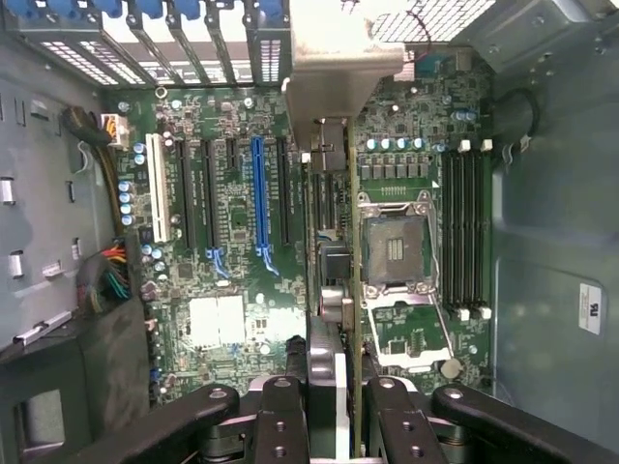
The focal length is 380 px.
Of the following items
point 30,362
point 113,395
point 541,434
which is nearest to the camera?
point 541,434

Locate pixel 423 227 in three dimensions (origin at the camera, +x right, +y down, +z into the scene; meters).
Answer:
(0.102, -0.008, 0.338)

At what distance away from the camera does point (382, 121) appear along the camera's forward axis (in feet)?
1.07

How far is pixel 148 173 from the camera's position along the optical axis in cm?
30.9

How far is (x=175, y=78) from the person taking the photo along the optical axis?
0.29m

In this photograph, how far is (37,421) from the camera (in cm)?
19.6

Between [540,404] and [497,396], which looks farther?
[497,396]

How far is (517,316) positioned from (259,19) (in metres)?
0.29

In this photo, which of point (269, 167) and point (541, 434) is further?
point (269, 167)

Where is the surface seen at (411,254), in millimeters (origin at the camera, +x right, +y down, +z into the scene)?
(91, 16, 339)

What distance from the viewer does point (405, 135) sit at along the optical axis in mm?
330

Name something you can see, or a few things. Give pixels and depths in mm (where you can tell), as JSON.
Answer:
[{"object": "gpu", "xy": [335, 261]}, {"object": "motherboard", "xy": [233, 290], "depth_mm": 327}, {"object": "CPU socket", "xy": [396, 246], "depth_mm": 337}]

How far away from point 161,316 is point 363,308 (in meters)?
0.17

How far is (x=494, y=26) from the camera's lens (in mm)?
247

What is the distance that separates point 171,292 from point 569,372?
303 mm

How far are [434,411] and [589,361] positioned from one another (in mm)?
201

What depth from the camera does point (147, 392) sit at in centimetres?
30.1

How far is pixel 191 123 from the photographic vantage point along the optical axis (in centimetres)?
31.2
